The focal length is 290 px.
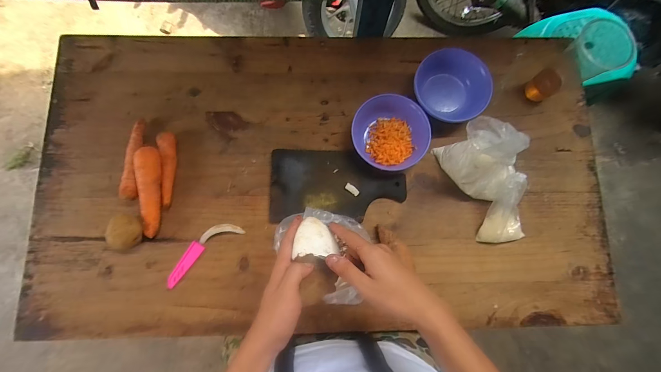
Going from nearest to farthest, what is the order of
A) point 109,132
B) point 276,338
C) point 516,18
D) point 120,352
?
1. point 276,338
2. point 109,132
3. point 120,352
4. point 516,18

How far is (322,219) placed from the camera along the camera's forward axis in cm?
48.0

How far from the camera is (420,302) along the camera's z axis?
1.023 ft

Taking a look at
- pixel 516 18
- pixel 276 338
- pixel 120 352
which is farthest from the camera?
pixel 516 18

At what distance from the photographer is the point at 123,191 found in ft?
1.722

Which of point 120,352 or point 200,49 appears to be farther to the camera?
point 120,352

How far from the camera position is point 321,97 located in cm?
61.3

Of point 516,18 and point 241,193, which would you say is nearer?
point 241,193

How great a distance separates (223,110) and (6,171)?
1.613 meters

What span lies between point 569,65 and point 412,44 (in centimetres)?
35.4

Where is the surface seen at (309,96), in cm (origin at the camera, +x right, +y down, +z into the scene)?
(-4.4, -19.1, 61.2)

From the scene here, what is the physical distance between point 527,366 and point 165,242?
1.783 metres

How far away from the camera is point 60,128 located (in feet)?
1.928

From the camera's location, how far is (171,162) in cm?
55.9

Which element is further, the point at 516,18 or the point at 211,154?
the point at 516,18

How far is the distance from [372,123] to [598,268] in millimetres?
546

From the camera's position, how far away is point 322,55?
0.639m

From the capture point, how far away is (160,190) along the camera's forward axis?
54.1 cm

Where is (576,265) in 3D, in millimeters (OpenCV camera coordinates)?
(501, 161, 582)

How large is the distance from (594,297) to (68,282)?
1020 millimetres

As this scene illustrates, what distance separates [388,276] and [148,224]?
443 millimetres

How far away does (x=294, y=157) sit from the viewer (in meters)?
0.568

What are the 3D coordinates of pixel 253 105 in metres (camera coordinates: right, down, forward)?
(-0.162, -0.169, 0.599)
